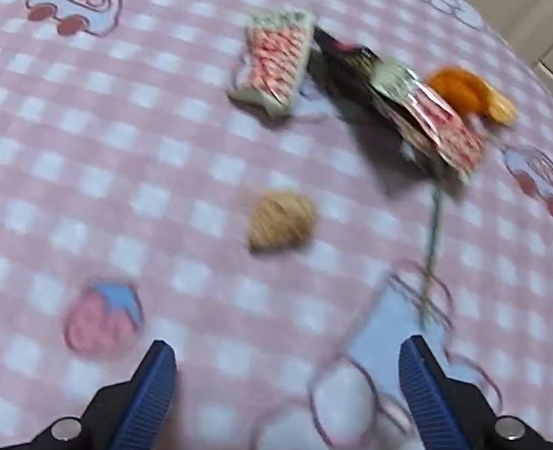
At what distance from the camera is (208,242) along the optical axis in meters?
0.156

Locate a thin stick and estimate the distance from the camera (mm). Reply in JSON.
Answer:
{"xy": [431, 255], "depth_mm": 179}

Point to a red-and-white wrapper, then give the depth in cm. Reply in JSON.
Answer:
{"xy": [275, 62], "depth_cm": 17.9}

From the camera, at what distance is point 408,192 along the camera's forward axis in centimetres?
18.9

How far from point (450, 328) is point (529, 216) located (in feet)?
0.312

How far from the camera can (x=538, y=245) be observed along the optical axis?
0.200 meters

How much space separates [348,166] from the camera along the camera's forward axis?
18.7 cm

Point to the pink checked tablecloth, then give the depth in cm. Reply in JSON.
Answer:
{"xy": [12, 167], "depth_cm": 14.7}

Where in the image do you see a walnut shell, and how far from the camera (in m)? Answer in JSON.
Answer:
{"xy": [282, 221], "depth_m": 0.153}

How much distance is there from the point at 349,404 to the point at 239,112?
13.2 cm

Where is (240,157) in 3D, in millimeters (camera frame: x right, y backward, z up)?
(-15, -175, 28)

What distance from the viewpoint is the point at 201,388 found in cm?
13.4

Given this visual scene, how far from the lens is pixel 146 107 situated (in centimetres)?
17.4

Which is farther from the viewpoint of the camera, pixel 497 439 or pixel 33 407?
pixel 33 407

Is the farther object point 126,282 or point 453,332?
point 453,332

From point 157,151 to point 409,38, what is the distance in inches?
7.12

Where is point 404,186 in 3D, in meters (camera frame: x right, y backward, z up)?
(0.061, -0.191, 0.018)

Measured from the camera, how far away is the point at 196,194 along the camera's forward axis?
163mm

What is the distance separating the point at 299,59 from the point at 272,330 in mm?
122

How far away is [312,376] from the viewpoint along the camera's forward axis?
0.475ft

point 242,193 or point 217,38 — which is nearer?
point 242,193
